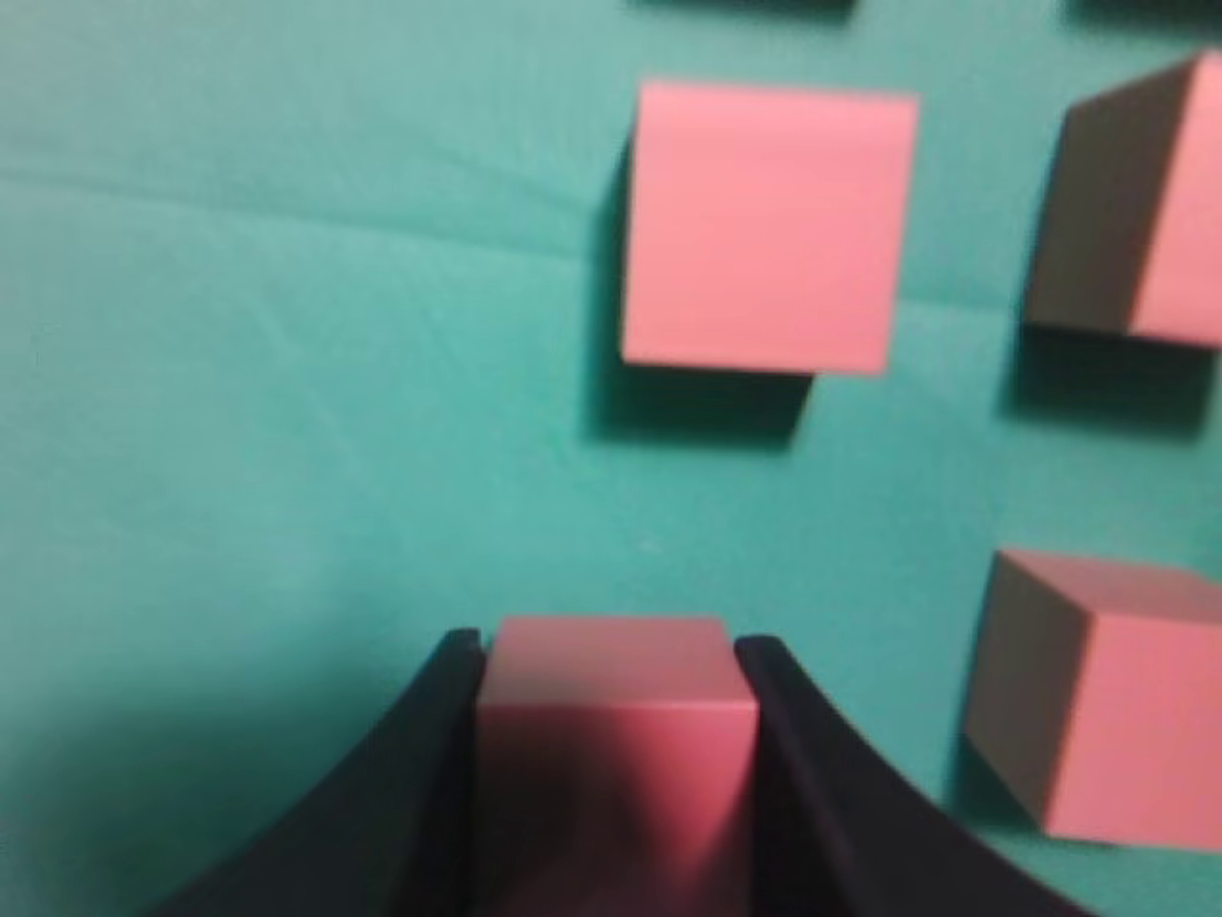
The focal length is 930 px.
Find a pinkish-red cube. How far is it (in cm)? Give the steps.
Position in the image: (611, 736)
Opposite edges: (476, 767), (753, 767)
Size in the image = 753 − 476 = 277 px
Actual size ≈ 3.0 cm
Distance = focal length × actual size / size in the image = 930 × 3.0 / 277 = 10.1 cm
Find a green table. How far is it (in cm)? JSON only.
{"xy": [289, 383], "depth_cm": 13.7}
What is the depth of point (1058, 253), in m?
0.13
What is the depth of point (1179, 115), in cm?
10.3
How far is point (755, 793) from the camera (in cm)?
10.3
